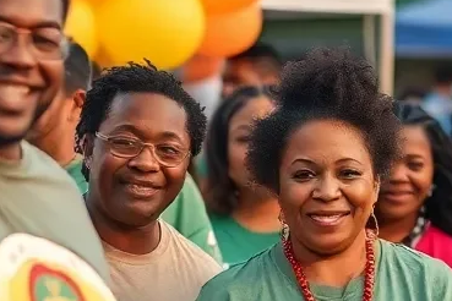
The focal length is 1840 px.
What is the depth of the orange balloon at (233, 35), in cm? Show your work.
Edges: (196, 53), (259, 6)
True size ≈ 35.4 cm
Size in the image = √((259 - 196)² + (53 - 6)²) = 79 px
Distance from the camera = focal length × true size / size in the image = 1840 × 35.4 / 79 = 824.5 cm
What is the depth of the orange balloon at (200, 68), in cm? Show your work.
Edges: (177, 72), (224, 61)
True size ≈ 22.7 cm
Size in the image = √((224 - 177)² + (72 - 61)²) = 48 px
Distance from the camera = focal length × true size / size in the image = 1840 × 22.7 / 48 = 870.2 cm
